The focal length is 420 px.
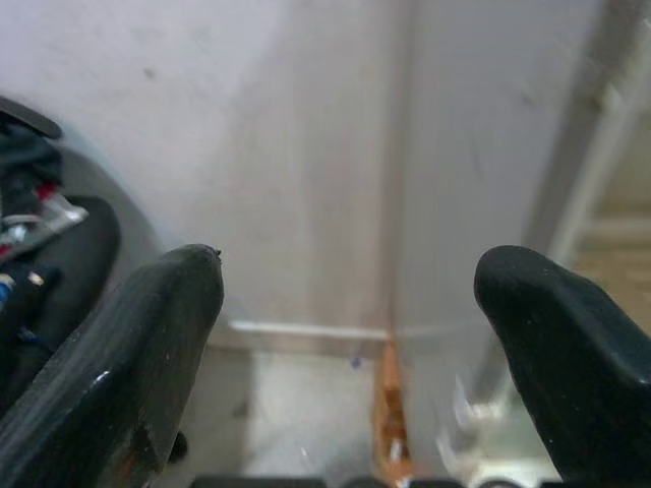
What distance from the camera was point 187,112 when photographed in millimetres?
633

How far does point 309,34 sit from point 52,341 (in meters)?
0.498

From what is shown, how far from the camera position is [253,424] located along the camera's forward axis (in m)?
0.835

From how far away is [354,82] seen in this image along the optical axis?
22.73 inches

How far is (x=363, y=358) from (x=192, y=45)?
2.268 ft

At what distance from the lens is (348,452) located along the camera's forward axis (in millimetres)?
788

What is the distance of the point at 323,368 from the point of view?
36.20 inches

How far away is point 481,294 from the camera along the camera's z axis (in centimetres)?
9.8

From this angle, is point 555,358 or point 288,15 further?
point 288,15

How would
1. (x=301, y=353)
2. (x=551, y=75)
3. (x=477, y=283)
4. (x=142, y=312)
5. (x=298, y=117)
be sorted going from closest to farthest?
(x=142, y=312) < (x=477, y=283) < (x=551, y=75) < (x=298, y=117) < (x=301, y=353)

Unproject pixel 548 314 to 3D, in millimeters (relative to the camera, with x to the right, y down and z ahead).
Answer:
(40, 13, 75)

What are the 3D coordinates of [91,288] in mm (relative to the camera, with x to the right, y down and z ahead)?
(-323, 60, 560)

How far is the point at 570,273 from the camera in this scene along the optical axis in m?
0.079

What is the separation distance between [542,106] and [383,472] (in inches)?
27.63

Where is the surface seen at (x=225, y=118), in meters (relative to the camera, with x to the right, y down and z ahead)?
(-0.160, -0.192, 0.634)

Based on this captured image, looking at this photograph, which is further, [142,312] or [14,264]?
[14,264]

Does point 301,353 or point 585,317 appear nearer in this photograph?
point 585,317

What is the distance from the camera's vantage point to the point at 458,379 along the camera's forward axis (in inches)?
13.04

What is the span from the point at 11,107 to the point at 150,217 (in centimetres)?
25.7

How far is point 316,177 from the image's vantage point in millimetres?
679

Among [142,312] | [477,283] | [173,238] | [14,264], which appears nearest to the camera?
[142,312]

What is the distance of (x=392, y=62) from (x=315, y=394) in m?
0.657

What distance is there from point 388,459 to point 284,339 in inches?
13.20
